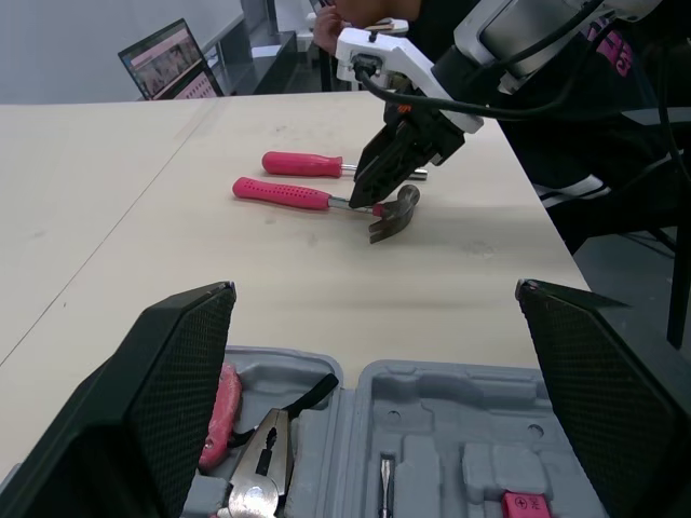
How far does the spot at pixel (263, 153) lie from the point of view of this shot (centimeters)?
50.2cm.

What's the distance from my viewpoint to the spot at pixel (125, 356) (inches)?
2.5in.

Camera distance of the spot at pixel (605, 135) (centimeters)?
83.5cm.

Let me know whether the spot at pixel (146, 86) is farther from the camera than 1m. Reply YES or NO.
NO.

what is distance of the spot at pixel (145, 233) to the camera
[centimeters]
39.0cm.

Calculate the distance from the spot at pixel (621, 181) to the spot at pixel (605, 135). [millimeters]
100mm.

